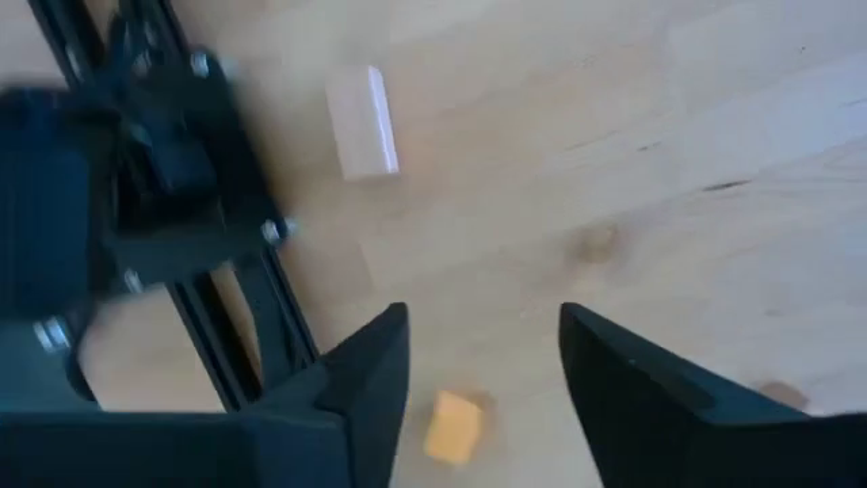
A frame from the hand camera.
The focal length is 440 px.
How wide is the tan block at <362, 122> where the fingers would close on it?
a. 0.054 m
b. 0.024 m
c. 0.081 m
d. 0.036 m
d
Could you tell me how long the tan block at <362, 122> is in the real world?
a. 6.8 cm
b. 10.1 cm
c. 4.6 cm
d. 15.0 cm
a
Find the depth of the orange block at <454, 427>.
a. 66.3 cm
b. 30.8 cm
b
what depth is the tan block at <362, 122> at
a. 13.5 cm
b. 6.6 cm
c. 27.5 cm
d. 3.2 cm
c
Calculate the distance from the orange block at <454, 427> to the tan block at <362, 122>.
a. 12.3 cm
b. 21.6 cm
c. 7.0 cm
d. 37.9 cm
b
